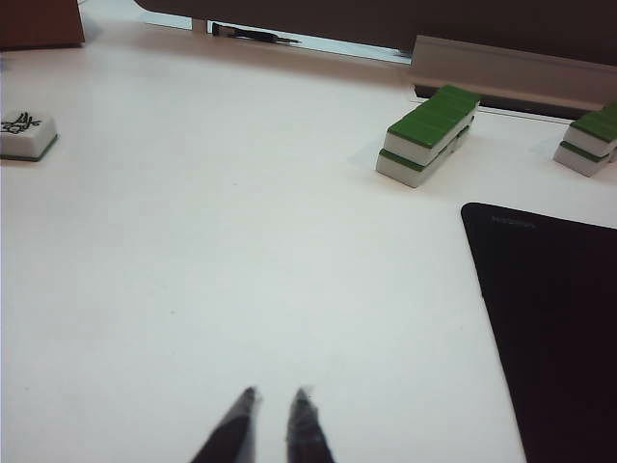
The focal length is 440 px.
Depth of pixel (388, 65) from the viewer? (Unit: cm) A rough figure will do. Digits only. 67
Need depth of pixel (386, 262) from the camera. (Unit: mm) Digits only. 314
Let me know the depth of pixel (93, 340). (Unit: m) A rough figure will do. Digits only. 0.23
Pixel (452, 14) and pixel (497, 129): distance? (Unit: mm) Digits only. 208
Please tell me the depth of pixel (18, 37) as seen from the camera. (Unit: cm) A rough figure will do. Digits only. 50
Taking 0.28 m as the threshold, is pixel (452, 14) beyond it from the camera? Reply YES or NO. YES.
